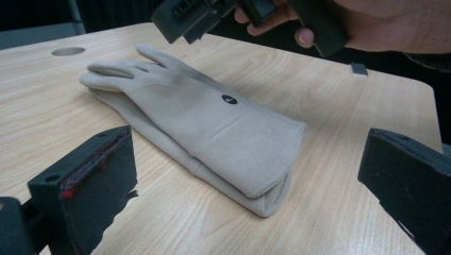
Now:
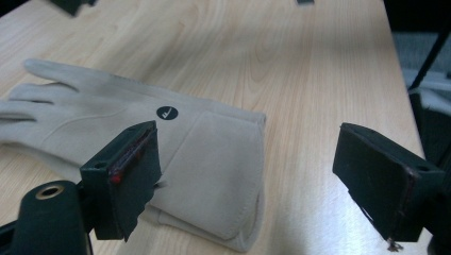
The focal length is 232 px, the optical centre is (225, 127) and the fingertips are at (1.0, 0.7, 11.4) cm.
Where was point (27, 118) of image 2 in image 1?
[127, 76]
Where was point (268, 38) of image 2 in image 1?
[320, 87]
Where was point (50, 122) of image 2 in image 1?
[142, 80]
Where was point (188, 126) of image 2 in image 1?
[243, 113]
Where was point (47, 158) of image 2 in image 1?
[125, 108]
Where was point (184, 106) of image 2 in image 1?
[243, 101]
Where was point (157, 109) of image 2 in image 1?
[223, 95]
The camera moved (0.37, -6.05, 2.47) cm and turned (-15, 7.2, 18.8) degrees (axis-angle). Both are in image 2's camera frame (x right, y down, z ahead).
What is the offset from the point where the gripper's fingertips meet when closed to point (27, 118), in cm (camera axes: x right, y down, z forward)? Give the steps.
Same point in image 1: (127, 76)
Lens distortion: small
Without the rotation = (127, 76) rotated by (15, -7.2, -18.8) degrees = (57, 48)
Disparity in y = 48 − 118 = -70 px
Pixels from centre = 48 − 127 = -79 px
Depth = (focal length × move down − pixels from centre × move ahead) ÷ disparity = (232 × (-6.05) − (-79) × 2.47) ÷ (-70) = (-1403.6 − (-195.13)) ÷ (-70) = -1208.47 ÷ (-70) = 17.3 cm
Right of the camera ≈ -15.0 cm
Down from the camera ≈ -0.7 cm
From the fingertips = (right, down, depth) − fingertips = (-15.0, -0.7, 17.3) − (1.0, 0.7, 11.4) = (-16.0, -1.4, 5.9) cm
Between the fingers? no
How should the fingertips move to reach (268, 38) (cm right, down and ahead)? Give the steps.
Same point in image 1: (320, 87)
Lens distortion: small
Without the rotation = (320, 87) rotated by (15, -7.2, -18.8) degrees = (266, -3)
Disparity in y = -3 − 38 = -41 px
Pixels from centre = -3 − 127 = -130 px
Depth = (focal length × move down − pixels from centre × move ahead) ÷ disparity = (232 × (-6.05) − (-130) × 2.47) ÷ (-41) = (-1403.6 − (-321.1)) ÷ (-41) = -1082.5 ÷ (-41) = 26.4 cm
Right of the camera = (x − centre x) × depth ÷ focal length = (268 − 225) × 26.4 ÷ 232 = 4.9 cm
Down from the camera = (y − centre y) × depth ÷ focal length = (38 − 127) × 26.4 ÷ 232 = -10.1 cm
From the fingertips = (right, down, depth) − fingertips = (4.9, -10.1, 26.4) − (1.0, 0.7, 11.4) = (3.9, -10.8, 15.0) cm
Between the fingers? no
